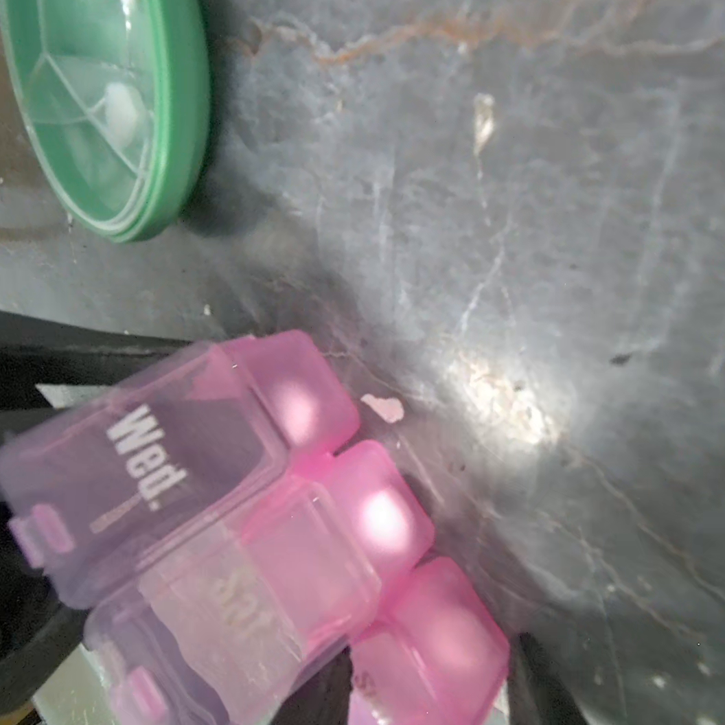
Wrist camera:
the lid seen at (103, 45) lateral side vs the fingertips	left
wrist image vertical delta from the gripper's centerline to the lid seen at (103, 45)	up 0.108 m
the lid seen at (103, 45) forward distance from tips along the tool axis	0.068 m
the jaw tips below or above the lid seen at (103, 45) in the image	below
